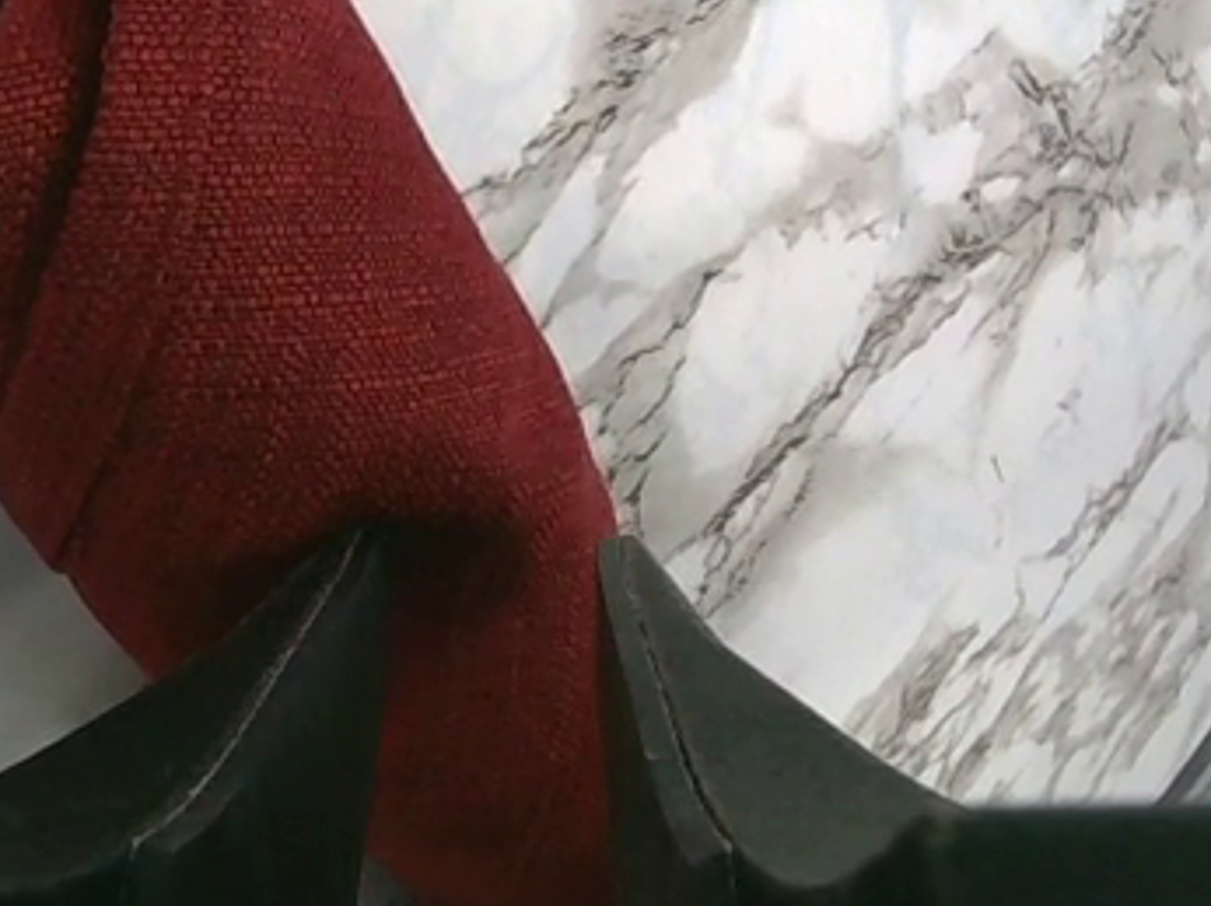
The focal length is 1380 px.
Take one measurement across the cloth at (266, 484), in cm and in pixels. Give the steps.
Physical span ≈ 5.5 cm
Opposite edges: (75, 583), (541, 342)
Span in pixels = √((541 - 75)² + (583 - 342)²) = 525 px
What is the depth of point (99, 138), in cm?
11.4
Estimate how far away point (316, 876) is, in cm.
10.8
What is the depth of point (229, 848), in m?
0.08
